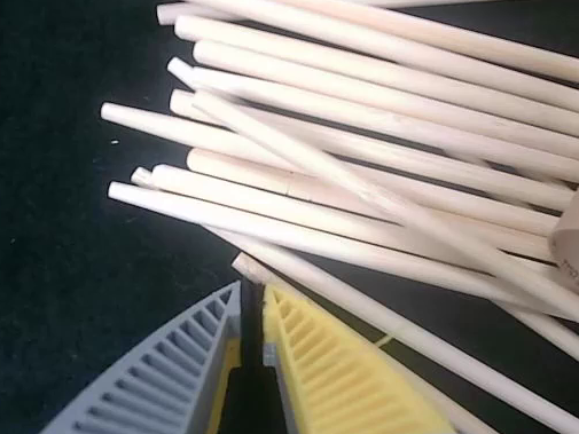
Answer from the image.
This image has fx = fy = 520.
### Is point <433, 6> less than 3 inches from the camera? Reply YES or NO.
NO

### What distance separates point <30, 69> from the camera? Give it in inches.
5.4 inches

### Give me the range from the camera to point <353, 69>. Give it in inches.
5.3 inches

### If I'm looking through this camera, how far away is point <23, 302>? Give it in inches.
5.3 inches

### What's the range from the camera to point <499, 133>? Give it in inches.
5.2 inches

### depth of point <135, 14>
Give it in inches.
5.4 inches

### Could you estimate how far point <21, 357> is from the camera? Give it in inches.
5.2 inches

